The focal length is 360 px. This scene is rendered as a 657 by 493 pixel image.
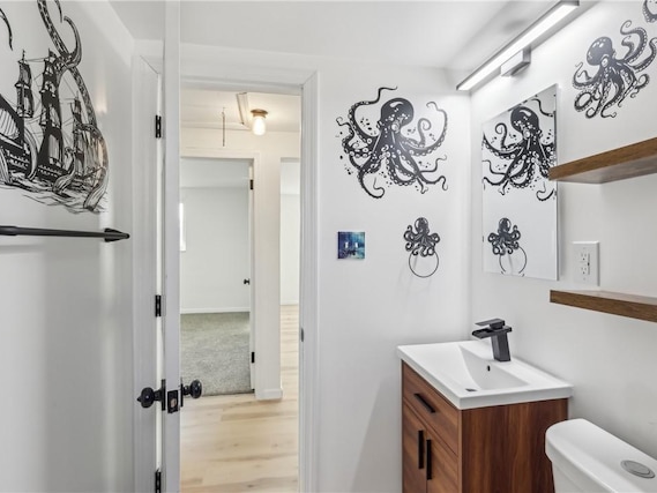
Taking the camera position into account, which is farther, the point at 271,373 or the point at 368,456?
the point at 271,373

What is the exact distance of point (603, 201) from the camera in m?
1.16

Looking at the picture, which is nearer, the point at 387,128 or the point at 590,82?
the point at 590,82

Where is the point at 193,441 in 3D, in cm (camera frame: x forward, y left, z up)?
(252, 95, -137)

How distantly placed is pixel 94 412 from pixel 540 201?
1.83m

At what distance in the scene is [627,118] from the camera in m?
1.09

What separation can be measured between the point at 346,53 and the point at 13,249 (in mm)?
1541

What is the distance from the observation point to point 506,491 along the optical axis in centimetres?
123

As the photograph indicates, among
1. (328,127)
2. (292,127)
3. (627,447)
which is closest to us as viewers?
(627,447)

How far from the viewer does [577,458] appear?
941 mm

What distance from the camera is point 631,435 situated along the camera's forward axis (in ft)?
3.49

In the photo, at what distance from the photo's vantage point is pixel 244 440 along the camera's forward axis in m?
2.53

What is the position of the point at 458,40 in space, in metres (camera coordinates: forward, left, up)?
(1.61, -0.59, 0.93)

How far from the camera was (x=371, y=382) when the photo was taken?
1828 millimetres

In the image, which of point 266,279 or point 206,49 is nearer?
point 206,49

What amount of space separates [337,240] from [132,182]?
38.3 inches

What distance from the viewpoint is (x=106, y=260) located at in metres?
1.37

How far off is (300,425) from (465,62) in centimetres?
204

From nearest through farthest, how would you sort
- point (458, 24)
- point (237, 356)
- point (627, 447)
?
point (627, 447), point (458, 24), point (237, 356)

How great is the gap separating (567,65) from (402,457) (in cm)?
188

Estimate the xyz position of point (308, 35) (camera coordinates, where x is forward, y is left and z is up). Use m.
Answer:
(1.58, 0.09, 0.93)

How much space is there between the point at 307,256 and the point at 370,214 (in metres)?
0.39

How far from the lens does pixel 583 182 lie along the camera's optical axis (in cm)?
119
